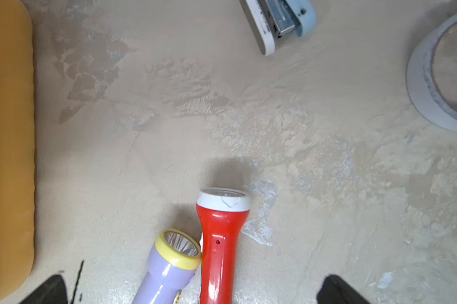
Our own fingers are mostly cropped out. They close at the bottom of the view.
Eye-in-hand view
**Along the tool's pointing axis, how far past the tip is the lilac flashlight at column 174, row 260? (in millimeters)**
99 millimeters

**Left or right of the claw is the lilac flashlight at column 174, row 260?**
Left

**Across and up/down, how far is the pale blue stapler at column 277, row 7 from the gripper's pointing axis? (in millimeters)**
75 millimeters to the right; 87 millimeters up

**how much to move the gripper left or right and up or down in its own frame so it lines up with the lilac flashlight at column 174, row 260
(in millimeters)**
19 millimeters to the left; 96 millimeters down

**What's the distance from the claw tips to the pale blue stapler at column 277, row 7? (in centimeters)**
23.8 centimeters

